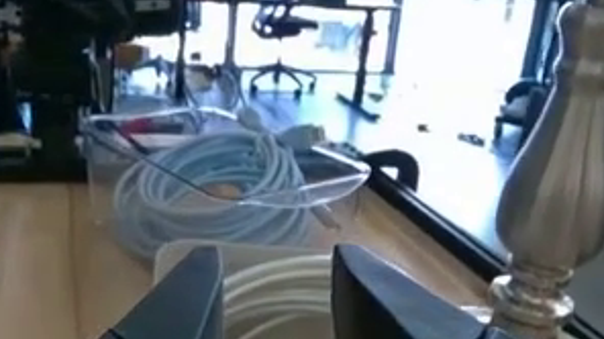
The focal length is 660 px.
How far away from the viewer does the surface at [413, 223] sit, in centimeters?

Around 71.8 centimeters

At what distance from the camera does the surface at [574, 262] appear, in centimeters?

Around 37.9 centimeters

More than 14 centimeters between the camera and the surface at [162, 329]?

No

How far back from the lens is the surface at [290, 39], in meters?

Around 4.865 meters

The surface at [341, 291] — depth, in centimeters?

Around 10.0 centimeters

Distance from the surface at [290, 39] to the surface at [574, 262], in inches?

Around 181.1 inches

